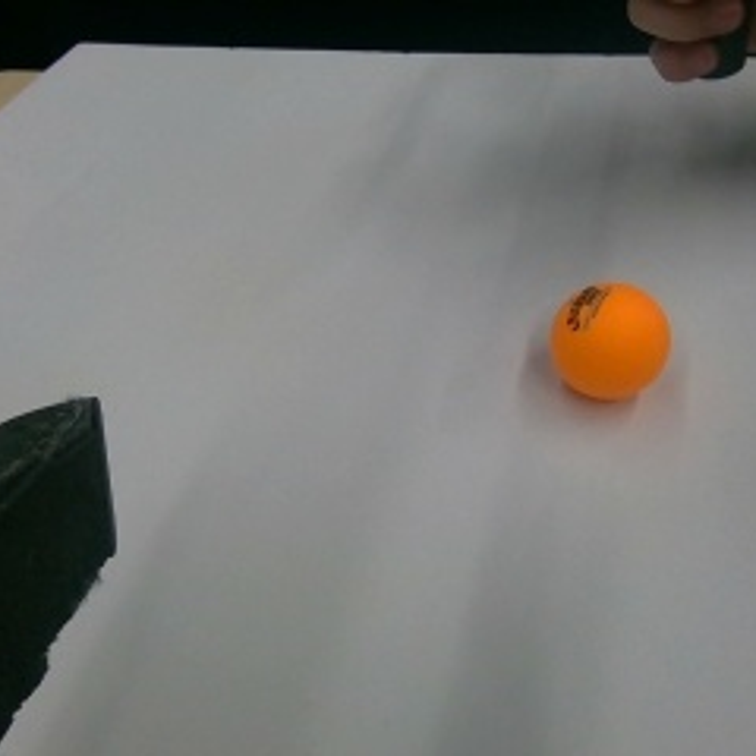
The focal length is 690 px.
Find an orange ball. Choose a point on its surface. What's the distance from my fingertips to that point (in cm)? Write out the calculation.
Where the fingertips would meet: pixel (442, 423), depth ~ 11.4 cm
Orange ball: pixel (609, 329), depth ~ 22.2 cm
Ahead = object depth - fingertip depth = 22.2 - 11.4 = 10.8 cm
Right of the fingertips ~ 6.4 cm
Down from the fingertips ~ -2.3 cm
Distance = sqrt(ahead**2 + right**2 + down**2) = sqrt(10.8**2 + 6.4**2 + (-2.3)**2) = 12.8 cm
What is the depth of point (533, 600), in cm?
20.5
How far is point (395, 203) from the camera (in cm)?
33.7
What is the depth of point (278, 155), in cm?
37.6
